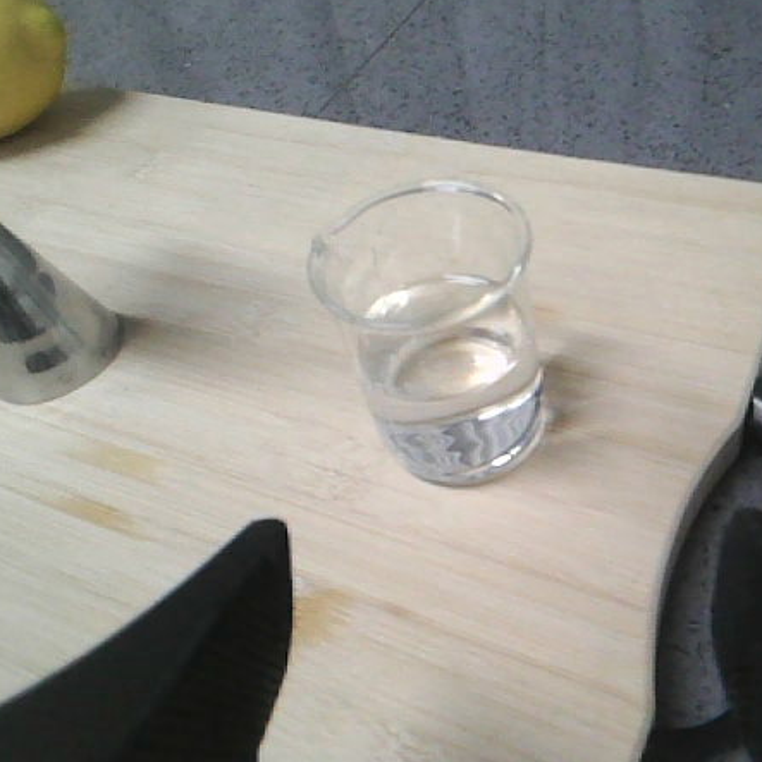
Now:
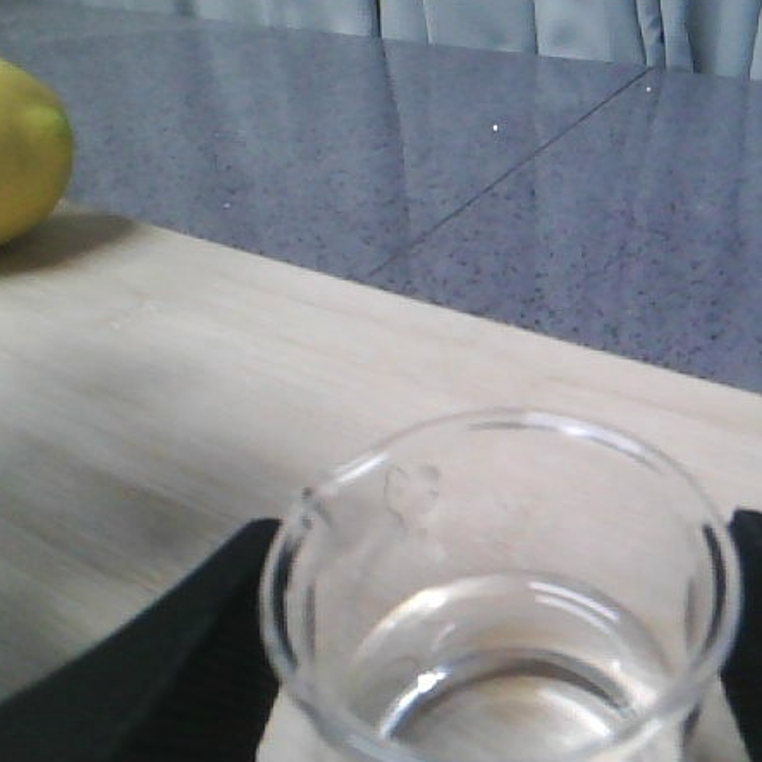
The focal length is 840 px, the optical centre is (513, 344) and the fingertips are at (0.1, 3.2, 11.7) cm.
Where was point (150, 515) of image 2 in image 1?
[212, 295]
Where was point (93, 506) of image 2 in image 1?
[177, 297]
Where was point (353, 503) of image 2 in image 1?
[345, 246]
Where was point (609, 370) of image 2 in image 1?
[505, 159]
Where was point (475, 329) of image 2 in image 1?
[408, 142]
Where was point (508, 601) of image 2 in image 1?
[439, 290]
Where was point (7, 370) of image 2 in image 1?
[71, 218]
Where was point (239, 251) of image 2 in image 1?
[212, 104]
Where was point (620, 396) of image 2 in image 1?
[514, 179]
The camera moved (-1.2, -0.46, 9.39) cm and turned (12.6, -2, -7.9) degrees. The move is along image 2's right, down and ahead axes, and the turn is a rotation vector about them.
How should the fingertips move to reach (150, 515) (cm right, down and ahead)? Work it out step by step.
Match in image 1: (212, 295)
Lens distortion: small
Without the rotation = (212, 295) rotated by (-12.6, 2, 7.9) degrees = (240, 441)
Disparity in x = 240 - 150 = 90 px
Pixels from centre = 240 - 513 = -273 px
Depth = (focal length * move right - pixels from centre * move ahead) / disparity = (840 * (-1.2) - (-273) * 9.39) / 90 = (-1008 - (-2563.47)) / 90 = 1555.47 / 90 = 17.3 cm
Right of the camera = (x - centre x) * depth / focal length = (150 - 513) * 17.3 / 840 = -7.5 cm
Down from the camera = (y - centre y) * depth / focal length = (515 - 344) * 17.3 / 840 = 3.5 cm
Offset = (right, down, depth) - fingertips = (-7.5, 3.5, 17.3) - (0.1, 3.2, 11.7) = (-7.6, 0.3, 5.6) cm
Would closing now pinch that exact spot? no
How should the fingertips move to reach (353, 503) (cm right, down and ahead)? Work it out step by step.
Match in image 1: (345, 246)
Lens distortion: small
Without the rotation = (345, 246) rotated by (-12.6, 2, 7.9) degrees = (378, 411)
Disparity in y = 411 - 503 = -92 px
Pixels from centre = 411 - 344 = 67 px
Depth = (focal length * move down - pixels from centre * move ahead) / disparity = (840 * (-0.46) - 67 * 9.39) / (-92) = (-386.4 - 629.13) / (-92) = -1015.53 / (-92) = 11.0 cm
Right of the camera = (x - centre x) * depth / focal length = (353 - 513) * 11.0 / 840 = -2.1 cm
Down from the camera = (y - centre y) * depth / focal length = (503 - 344) * 11.0 / 840 = 2.1 cm
Offset = (right, down, depth) - fingertips = (-2.1, 2.1, 11.0) - (0.1, 3.2, 11.7) = (-2.2, -1.1, -0.7) cm
Would closing now pinch that exact spot? maybe
